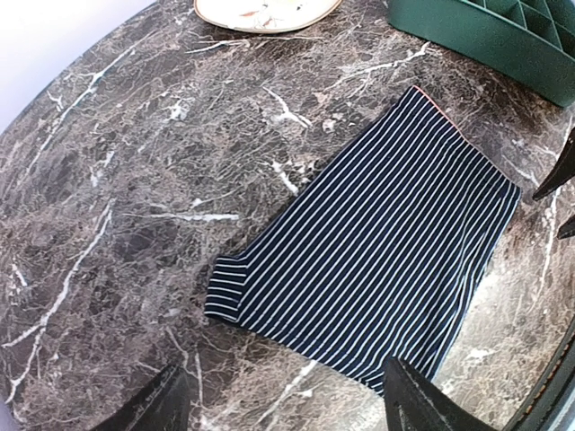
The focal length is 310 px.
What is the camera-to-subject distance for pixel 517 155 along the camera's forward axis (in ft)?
0.866

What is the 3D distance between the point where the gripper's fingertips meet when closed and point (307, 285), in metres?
0.147

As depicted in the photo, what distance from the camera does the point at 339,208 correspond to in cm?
25.6

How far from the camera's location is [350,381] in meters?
0.216

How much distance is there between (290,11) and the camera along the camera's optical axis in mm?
333

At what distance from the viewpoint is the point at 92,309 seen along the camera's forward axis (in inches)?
9.72

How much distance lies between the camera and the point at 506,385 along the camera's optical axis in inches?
7.79

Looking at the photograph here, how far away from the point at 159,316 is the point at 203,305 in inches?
1.65

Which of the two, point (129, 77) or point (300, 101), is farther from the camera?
point (129, 77)

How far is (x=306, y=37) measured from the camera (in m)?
0.328

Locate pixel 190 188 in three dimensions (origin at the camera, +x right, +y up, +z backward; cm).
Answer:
(-8.3, 2.6, -27.6)

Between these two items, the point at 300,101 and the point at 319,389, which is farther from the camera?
the point at 300,101

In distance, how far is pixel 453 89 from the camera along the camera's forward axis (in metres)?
0.294

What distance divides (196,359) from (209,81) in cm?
28.2

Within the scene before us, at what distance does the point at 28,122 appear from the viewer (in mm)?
331

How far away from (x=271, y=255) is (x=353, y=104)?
0.564ft

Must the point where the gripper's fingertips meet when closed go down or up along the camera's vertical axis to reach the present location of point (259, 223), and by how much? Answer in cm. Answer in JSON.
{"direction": "up", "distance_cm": 4.9}

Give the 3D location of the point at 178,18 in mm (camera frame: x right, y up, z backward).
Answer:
(-145, 283, -361)

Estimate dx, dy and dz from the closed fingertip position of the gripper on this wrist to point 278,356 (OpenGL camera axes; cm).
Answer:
(-0.3, -5.6, -13.5)

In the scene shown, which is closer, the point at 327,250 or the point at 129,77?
the point at 327,250

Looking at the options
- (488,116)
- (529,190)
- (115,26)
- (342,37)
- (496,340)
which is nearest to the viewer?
(496,340)

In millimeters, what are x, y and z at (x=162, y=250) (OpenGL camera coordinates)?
(-105, -30, -260)

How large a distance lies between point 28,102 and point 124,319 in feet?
1.335

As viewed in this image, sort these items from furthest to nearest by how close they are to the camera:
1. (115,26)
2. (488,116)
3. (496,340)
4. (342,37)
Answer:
(115,26)
(342,37)
(488,116)
(496,340)

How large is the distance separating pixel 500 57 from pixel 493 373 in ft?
1.149

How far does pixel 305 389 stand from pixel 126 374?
0.157m

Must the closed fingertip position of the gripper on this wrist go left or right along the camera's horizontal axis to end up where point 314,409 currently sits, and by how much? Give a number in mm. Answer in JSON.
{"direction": "right", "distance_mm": 25}
